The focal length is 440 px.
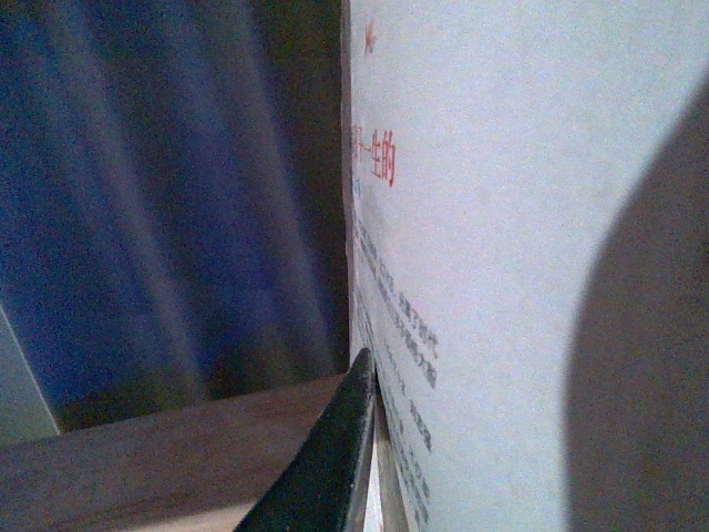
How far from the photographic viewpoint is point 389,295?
8.4 cm

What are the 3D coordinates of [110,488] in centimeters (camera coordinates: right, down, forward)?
(-16.6, 14.7, 29.8)

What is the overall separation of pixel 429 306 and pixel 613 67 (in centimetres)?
3.9

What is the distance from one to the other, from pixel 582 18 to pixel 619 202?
0.051 ft

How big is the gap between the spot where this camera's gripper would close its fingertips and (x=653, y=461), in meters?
0.066

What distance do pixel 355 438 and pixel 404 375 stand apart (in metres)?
0.013

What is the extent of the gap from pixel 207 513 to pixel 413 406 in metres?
0.237

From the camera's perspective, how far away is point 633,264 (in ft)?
0.120

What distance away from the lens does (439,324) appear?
63mm

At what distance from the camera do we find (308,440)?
0.235 feet

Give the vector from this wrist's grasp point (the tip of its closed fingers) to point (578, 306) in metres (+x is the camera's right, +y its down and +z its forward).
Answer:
(0.011, -0.018, -0.063)

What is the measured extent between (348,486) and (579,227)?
0.156 feet

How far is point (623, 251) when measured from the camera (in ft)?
0.120

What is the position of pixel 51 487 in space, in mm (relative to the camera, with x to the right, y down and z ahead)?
(-217, 154, 314)

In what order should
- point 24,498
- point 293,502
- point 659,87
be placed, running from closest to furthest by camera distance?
point 659,87 < point 293,502 < point 24,498

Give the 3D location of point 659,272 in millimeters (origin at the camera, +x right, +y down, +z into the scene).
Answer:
(25, 0, 36)

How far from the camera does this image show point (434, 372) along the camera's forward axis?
0.211ft

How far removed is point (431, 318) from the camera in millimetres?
65

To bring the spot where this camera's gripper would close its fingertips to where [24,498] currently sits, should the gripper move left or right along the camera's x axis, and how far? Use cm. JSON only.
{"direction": "left", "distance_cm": 23.9}

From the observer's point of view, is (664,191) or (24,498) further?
(24,498)

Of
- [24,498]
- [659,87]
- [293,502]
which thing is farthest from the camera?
[24,498]

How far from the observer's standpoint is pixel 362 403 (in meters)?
0.079

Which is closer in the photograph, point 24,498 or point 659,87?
point 659,87

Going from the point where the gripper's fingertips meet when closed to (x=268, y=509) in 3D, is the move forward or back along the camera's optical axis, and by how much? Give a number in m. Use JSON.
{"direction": "back", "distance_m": 0.043}

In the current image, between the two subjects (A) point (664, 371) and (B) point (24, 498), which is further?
(B) point (24, 498)

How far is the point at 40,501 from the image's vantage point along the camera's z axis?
301 mm

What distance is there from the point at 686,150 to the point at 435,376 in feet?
0.135
